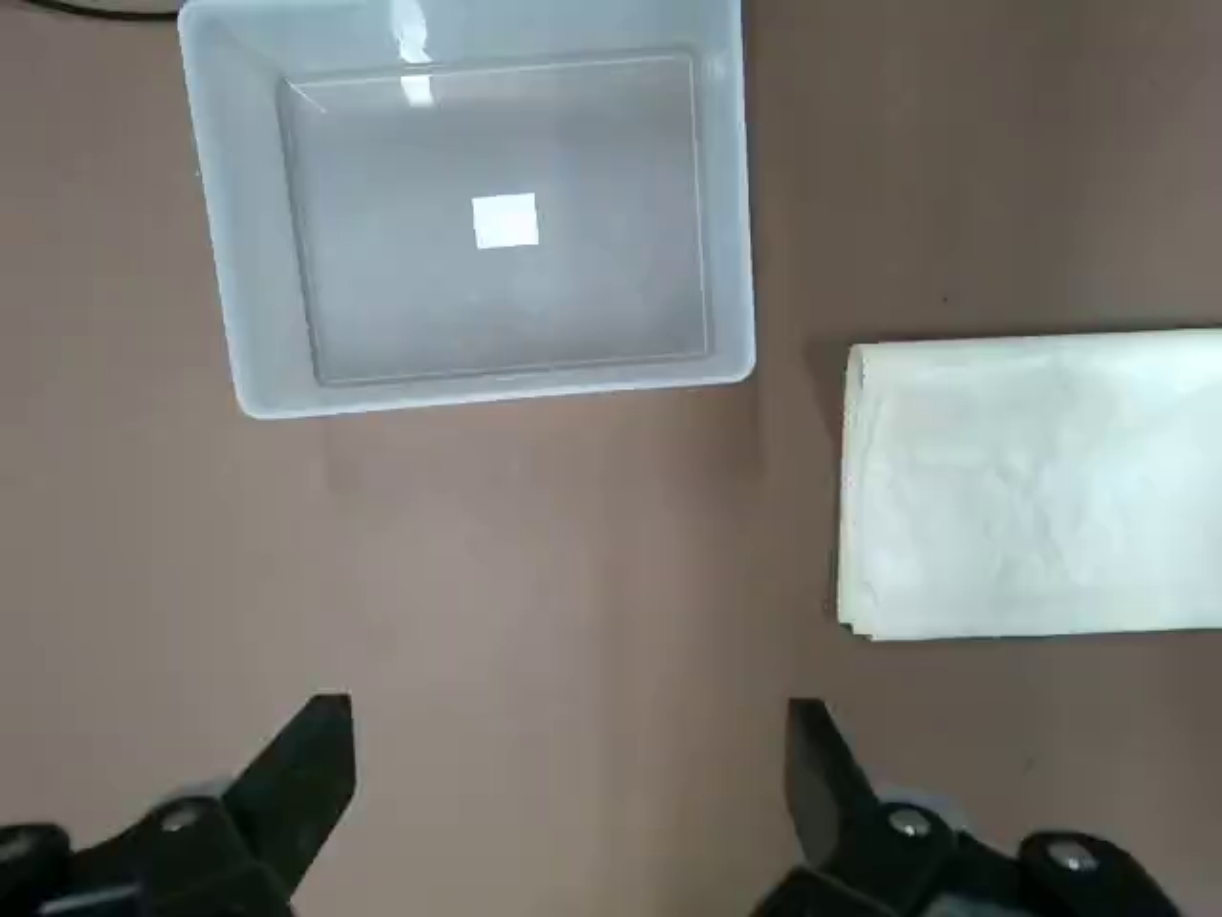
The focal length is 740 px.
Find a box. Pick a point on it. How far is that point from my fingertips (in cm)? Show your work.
Where the fingertips would meet: pixel (575, 709), depth ≈ 15.6 cm
Box: pixel (485, 388), depth ≈ 48.5 cm
Ahead = object depth − fingertip depth = 48.5 − 15.6 = 32.9 cm
Right of the fingertips ≈ -7.6 cm
Down from the fingertips ≈ -10.3 cm
Total distance = √(ahead² + right² + down²) = √(32.9² + (-7.6)² + (-10.3)²) = 35.3 cm
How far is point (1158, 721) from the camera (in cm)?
60.5
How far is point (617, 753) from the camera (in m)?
0.600
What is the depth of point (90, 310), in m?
0.542
